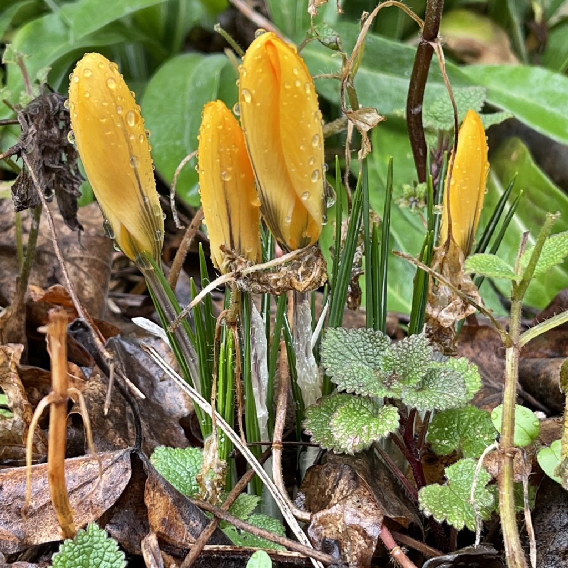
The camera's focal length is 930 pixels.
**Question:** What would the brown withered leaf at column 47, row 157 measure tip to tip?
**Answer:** Roughly 2.8 centimeters.

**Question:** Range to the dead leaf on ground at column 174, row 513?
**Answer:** It's about 16.2 centimeters away.

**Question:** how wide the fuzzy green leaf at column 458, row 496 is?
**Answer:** About 1.3 centimeters, judging by the image.

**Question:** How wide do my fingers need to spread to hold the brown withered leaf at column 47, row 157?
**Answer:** Approximately 1.3 centimeters.

